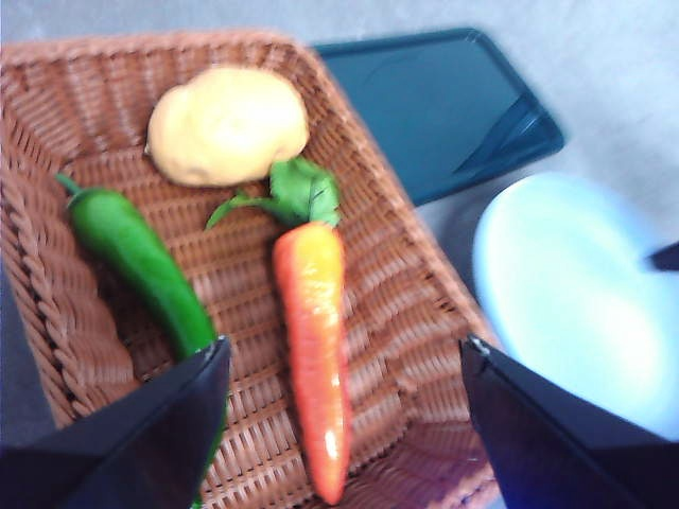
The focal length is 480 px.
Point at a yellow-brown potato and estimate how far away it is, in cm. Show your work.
Location: (228, 126)
Endpoints: (149, 125), (308, 125)
Size in the image = 308 - 149 = 159 px
Real size: about 9.2 cm
Depth = focal length * real size / size in the image = 480 * 9.2 / 159 = 27.8 cm
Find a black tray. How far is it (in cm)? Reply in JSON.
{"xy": [435, 105], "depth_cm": 43.7}
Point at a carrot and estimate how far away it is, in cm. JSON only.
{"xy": [312, 350], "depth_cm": 25.4}
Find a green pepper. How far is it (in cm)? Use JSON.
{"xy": [138, 259], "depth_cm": 23.7}
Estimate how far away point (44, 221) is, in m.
0.221
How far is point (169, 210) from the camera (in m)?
0.289
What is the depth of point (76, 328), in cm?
20.4
